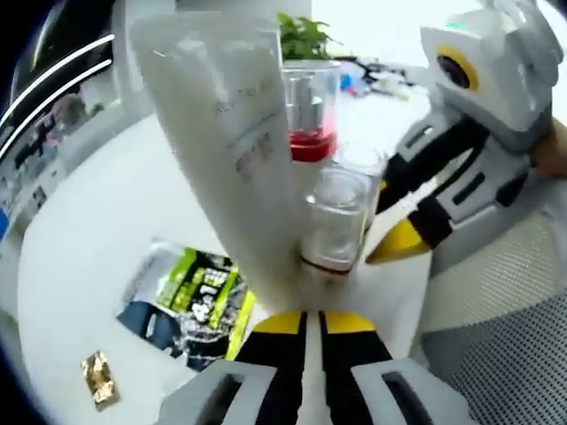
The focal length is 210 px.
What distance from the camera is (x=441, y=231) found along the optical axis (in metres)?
0.097

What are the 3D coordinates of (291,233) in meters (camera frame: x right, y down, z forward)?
(0.004, 0.010, 0.097)

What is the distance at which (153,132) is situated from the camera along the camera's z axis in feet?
1.873

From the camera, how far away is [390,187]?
136mm

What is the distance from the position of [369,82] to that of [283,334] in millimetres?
1013

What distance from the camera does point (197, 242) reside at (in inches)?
8.86

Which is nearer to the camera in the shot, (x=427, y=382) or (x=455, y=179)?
(x=427, y=382)

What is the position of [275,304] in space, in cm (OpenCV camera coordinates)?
(-0.6, 5.5, 11.8)

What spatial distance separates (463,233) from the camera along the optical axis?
166 millimetres

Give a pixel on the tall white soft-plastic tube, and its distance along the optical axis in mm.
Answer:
(230, 147), 53 mm

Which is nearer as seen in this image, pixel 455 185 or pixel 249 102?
pixel 249 102

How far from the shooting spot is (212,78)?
0.041m

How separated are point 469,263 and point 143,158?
0.638 metres

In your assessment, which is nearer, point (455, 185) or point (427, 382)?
point (427, 382)

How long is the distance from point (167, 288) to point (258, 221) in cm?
17.0

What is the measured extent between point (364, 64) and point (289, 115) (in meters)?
1.404

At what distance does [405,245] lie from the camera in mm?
111

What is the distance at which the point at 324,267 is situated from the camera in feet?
0.324
